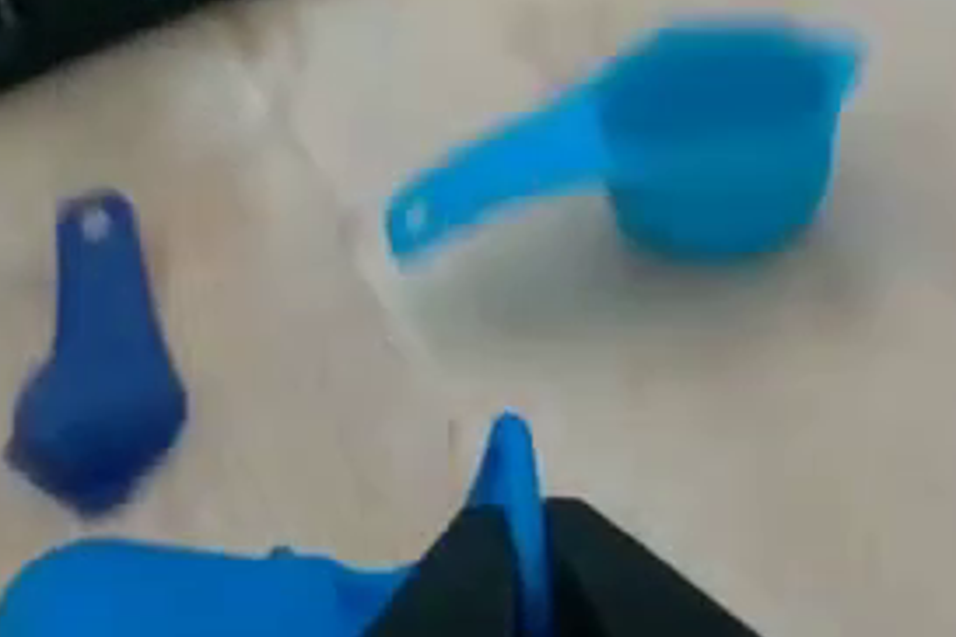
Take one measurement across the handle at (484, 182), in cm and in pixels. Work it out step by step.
True span ~ 6.8 cm
Edges: (385, 227), (600, 132)
Span in the image = sqrt((600 - 385)**2 + (227 - 132)**2) = 235 px
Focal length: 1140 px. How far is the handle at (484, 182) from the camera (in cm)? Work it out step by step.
Distance = focal length * true span / span in the image = 1140 * 6.8 / 235 = 33.0 cm
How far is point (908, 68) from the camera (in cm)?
37.1
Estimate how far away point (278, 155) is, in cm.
42.6
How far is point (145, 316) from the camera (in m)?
0.365
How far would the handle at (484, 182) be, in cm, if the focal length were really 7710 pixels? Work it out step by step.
Distance = focal length * true span / span in the image = 7710 * 6.8 / 235 = 223.1 cm
